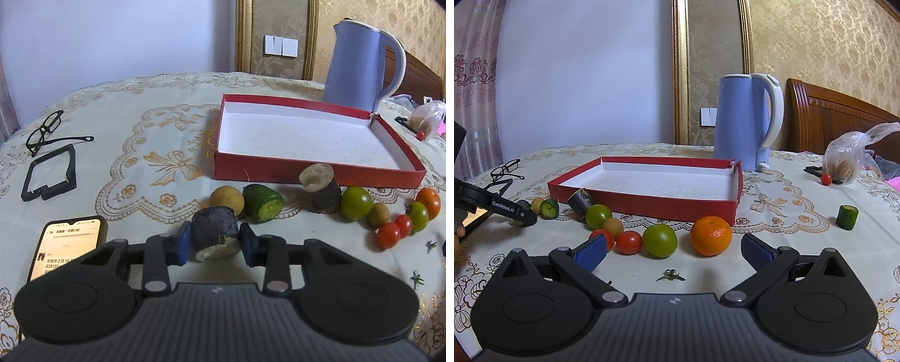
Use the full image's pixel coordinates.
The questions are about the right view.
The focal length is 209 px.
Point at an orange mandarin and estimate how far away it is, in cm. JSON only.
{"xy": [711, 235], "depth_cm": 19.4}
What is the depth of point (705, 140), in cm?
102.9
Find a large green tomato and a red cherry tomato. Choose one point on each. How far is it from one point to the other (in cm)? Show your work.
Large green tomato: at (659, 240), depth ~ 19.5 cm
Red cherry tomato: at (628, 242), depth ~ 20.3 cm
Offset across the image ~ 3.2 cm
Depth offset = 20.3 - 19.5 = 0.8 cm
Straight-line distance = sqrt(offset across the image**2 + depth offset**2) = sqrt(3.2**2 + 0.8**2) = 3.3 cm
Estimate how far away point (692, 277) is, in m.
0.17
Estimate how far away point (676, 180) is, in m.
0.41
